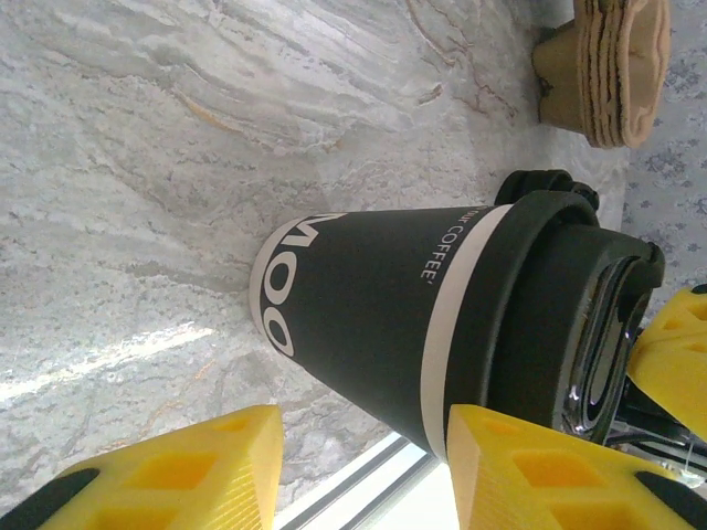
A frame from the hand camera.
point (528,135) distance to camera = 34.1 centimeters
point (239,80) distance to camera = 15.8 centimeters
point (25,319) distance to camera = 12.2 centimeters
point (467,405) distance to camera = 8.7 centimeters
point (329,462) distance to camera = 22.9 centimeters
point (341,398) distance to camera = 22.8 centimeters
